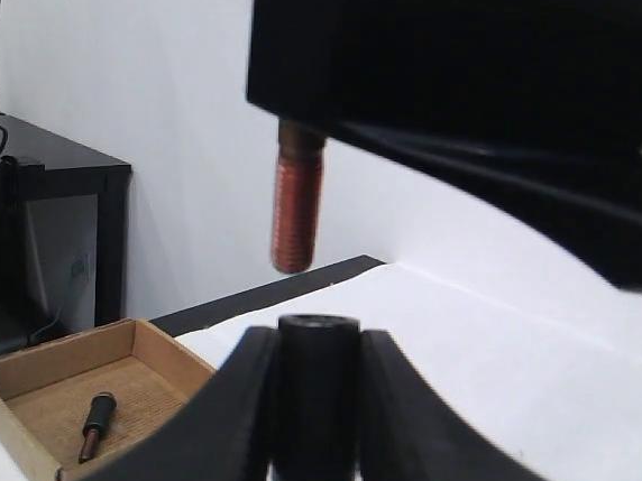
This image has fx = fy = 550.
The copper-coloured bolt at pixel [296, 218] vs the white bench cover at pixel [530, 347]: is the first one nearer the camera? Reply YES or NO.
YES
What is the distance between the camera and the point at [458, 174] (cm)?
8.4 centimetres
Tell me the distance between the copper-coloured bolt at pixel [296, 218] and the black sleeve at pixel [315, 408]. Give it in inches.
1.4 inches
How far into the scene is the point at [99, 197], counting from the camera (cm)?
139.9 centimetres
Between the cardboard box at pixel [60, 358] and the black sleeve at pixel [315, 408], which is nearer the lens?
the black sleeve
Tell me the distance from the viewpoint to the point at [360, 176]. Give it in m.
0.940 metres
